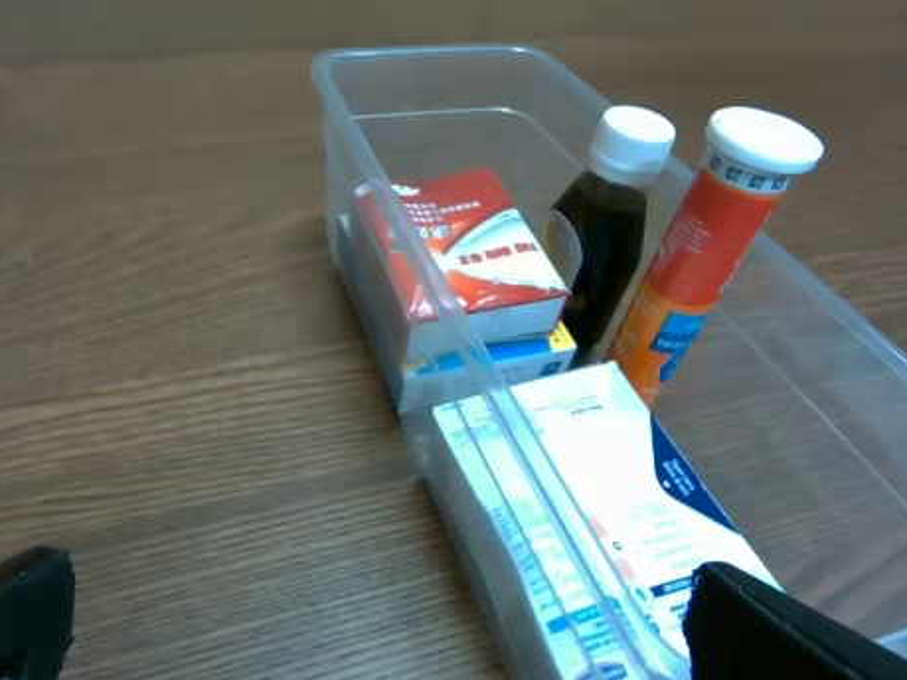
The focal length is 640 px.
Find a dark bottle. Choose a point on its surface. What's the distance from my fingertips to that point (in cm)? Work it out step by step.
Where the fingertips would meet: at (371, 585), depth ≈ 9.5 cm
Dark bottle: at (593, 240), depth ≈ 27.1 cm
Ahead = object depth − fingertip depth = 27.1 − 9.5 = 17.6 cm
Right of the fingertips ≈ 9.2 cm
Down from the fingertips ≈ -8.3 cm
Total distance = √(ahead² + right² + down²) = √(17.6² + 9.2² + (-8.3)²) = 21.5 cm
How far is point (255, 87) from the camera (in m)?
0.508
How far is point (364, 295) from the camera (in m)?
0.309
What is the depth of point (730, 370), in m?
0.327
